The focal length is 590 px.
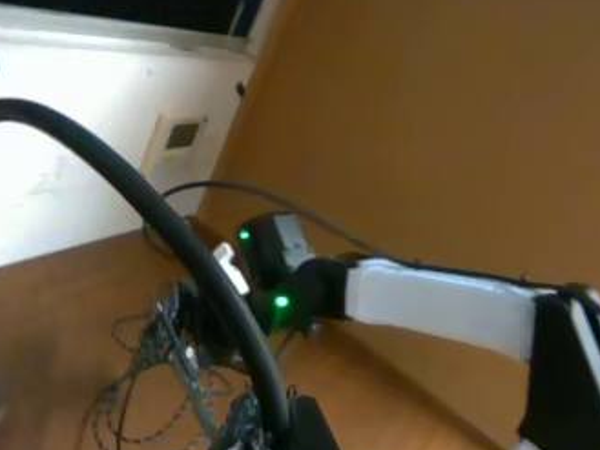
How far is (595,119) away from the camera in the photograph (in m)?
0.92

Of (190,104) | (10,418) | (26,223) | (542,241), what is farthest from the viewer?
(190,104)

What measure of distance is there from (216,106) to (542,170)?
0.60 meters

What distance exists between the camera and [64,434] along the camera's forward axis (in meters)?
0.71

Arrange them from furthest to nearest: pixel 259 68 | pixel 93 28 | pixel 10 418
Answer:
pixel 259 68 → pixel 93 28 → pixel 10 418

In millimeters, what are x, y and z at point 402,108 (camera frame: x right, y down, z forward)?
(182, -209, 1062)

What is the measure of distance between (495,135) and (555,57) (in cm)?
15.0

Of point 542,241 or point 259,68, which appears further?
point 259,68

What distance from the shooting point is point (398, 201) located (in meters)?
1.09

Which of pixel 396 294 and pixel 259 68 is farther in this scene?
pixel 259 68

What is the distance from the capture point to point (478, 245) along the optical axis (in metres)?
1.04

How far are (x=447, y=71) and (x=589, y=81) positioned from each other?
222 mm

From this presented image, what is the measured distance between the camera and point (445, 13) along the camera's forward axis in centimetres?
99.5

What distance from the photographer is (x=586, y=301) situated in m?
0.49

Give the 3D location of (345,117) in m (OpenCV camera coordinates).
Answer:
(0.085, -0.203, 1.116)

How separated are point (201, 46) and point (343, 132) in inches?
11.99

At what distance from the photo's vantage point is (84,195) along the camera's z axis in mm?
976

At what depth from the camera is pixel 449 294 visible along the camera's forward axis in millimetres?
529

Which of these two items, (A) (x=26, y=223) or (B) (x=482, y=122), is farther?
(B) (x=482, y=122)

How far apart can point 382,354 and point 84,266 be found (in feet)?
1.93

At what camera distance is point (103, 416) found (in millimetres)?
763

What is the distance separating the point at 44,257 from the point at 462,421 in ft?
2.66

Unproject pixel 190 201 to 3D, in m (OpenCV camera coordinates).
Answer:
(-0.240, -0.052, 1.293)
